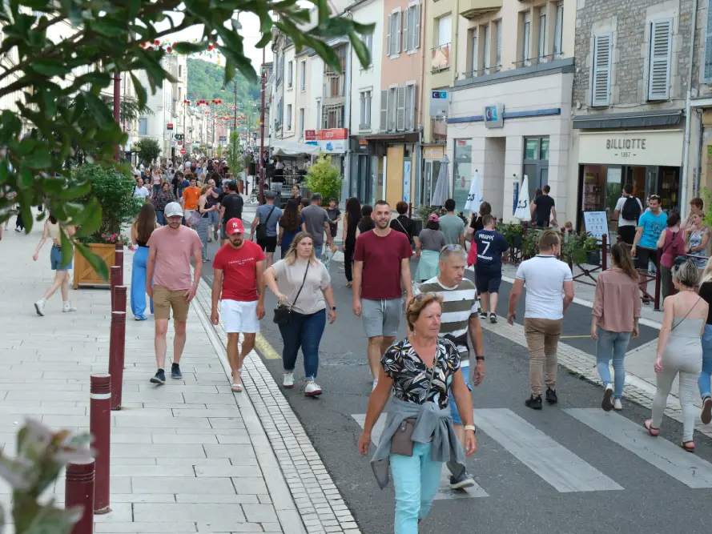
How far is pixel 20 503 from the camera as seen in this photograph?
5.07 feet

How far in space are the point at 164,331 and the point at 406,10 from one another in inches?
1337

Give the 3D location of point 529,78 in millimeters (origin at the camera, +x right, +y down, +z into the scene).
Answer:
(4770, -5166, 28672)

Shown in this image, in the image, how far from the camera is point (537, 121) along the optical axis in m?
28.3

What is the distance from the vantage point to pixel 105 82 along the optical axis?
8.05 ft

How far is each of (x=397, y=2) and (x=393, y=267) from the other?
3475cm

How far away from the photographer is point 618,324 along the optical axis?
952 cm

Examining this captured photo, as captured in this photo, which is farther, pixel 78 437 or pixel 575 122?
pixel 575 122

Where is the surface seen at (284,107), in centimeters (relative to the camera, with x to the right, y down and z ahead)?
(-465, -1039, 6797)

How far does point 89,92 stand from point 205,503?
4558 millimetres

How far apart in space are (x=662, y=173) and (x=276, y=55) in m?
58.4

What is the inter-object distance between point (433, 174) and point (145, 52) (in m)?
36.9

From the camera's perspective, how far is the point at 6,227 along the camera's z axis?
28.5 metres

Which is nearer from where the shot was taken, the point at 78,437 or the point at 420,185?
the point at 78,437

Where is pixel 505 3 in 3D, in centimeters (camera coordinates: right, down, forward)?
(434, -764, 3028)

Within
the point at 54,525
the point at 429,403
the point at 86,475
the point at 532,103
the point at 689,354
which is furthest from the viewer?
the point at 532,103

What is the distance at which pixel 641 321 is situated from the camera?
1503cm

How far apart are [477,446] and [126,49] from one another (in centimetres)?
660

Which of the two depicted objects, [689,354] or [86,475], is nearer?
[86,475]

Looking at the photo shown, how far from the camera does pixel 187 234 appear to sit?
10.2m

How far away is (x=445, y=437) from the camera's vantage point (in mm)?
5570

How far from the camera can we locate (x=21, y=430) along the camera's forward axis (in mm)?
1579

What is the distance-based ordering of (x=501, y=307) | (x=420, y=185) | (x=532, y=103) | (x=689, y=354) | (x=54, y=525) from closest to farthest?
(x=54, y=525), (x=689, y=354), (x=501, y=307), (x=532, y=103), (x=420, y=185)
